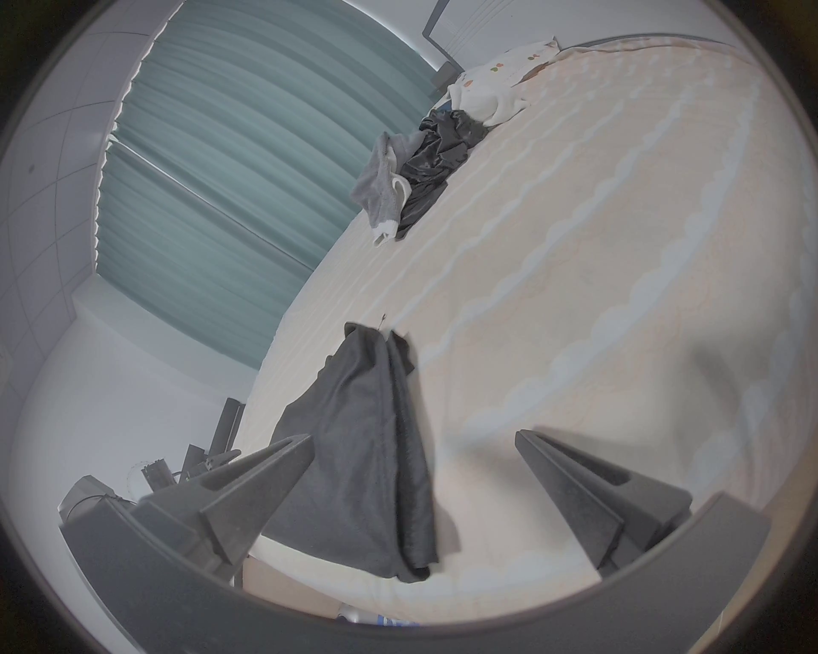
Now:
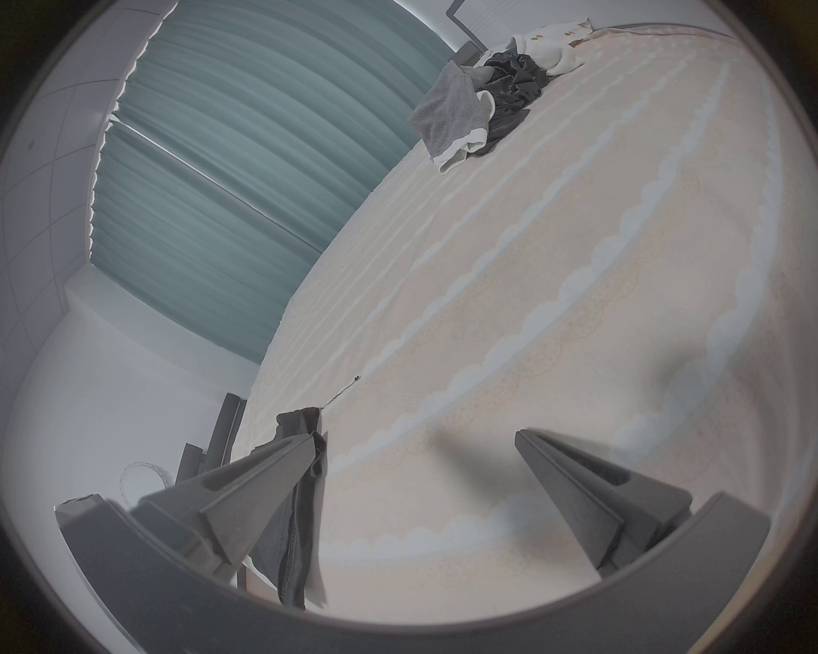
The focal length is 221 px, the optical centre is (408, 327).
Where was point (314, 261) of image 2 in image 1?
[305, 277]
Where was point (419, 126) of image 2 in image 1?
[358, 200]
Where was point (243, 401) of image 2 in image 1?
[242, 406]
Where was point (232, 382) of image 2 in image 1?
[232, 387]
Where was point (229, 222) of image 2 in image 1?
[226, 241]
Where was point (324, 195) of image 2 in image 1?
[312, 217]
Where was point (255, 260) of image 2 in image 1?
[251, 276]
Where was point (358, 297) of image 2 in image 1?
[310, 354]
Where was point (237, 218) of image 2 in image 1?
[233, 237]
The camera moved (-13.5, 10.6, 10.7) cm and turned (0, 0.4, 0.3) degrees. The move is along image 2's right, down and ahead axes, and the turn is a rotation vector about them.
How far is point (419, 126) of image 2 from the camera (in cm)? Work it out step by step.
In image 1: (358, 200)
Lens distortion: too large to triangulate
Depth by eye ≈ 33.1 cm
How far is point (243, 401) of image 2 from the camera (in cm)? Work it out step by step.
In image 1: (242, 406)
Lens distortion: too large to triangulate
Depth by eye ≈ 190.3 cm
